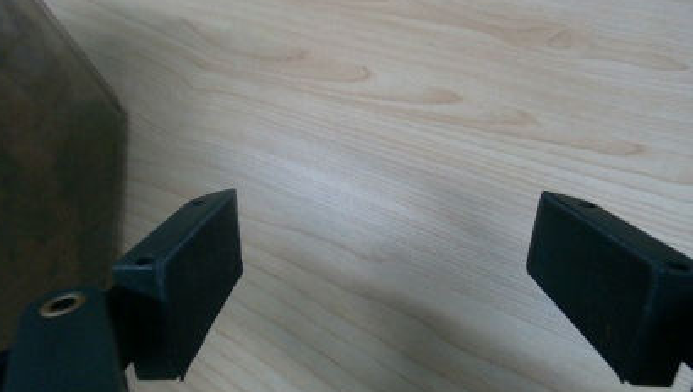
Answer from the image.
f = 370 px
How far is pixel <171, 333> from where the picture was taken? No need to be exact. Use a full sentence.
The distance from the camera to pixel <171, 333> comes out to 7 centimetres.
From where the camera stands, is pixel <21, 289> or pixel <103, 129> closer? Use a full sentence.
Between pixel <21, 289> and pixel <103, 129>, the one closer to the camera is pixel <21, 289>.
With pixel <54, 120> as zero, what's the depth of pixel <276, 105>? No need to be exact. Use a full sentence.
The front-to-back separation from pixel <54, 120> back to pixel <276, 105> is 5 centimetres.
At what distance from the camera does pixel <511, 367> appear? No need to be exact. Tell me briefly.
Pixel <511, 367> sits 13 centimetres from the camera.
Let me know the depth of pixel <279, 276>. No need to be exact. Tell me briefly.
The distance between the lens and pixel <279, 276> is 16 centimetres.
